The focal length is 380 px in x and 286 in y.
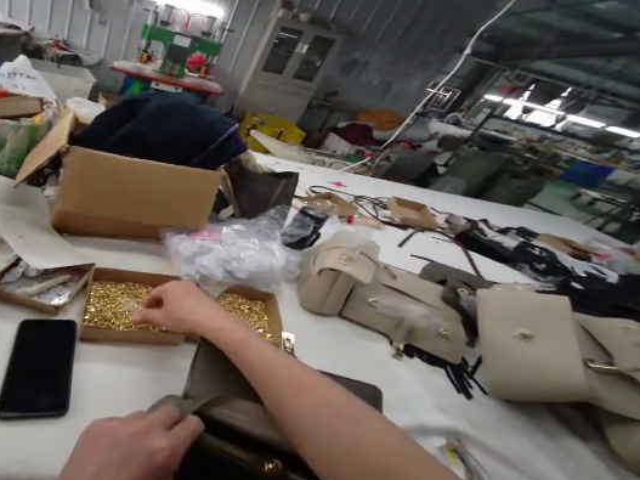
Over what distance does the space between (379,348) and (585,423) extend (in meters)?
0.40

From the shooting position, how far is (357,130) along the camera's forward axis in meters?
5.70

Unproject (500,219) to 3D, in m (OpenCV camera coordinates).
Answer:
(0.836, -0.157, 2.314)

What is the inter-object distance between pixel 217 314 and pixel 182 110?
500 millimetres

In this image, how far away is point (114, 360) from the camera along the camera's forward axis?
20.46 inches

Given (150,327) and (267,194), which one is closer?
(150,327)

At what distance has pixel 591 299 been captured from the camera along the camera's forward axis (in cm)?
129.5

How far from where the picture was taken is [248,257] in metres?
0.73

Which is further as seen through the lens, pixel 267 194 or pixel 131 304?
pixel 267 194

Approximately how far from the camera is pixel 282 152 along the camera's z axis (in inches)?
75.27

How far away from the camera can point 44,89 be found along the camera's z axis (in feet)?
3.27

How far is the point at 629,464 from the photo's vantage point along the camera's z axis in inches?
33.69

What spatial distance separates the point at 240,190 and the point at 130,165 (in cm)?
30.5

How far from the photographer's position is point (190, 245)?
718mm

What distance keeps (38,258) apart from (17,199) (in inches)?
10.00

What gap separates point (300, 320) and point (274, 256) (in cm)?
16.7

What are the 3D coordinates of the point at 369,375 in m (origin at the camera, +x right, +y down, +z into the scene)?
(0.069, 0.307, 0.765)

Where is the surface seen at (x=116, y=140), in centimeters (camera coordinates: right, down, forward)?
(-38.5, -25.6, 65.0)

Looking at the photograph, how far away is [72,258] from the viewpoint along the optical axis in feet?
1.97

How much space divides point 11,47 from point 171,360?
18.697ft
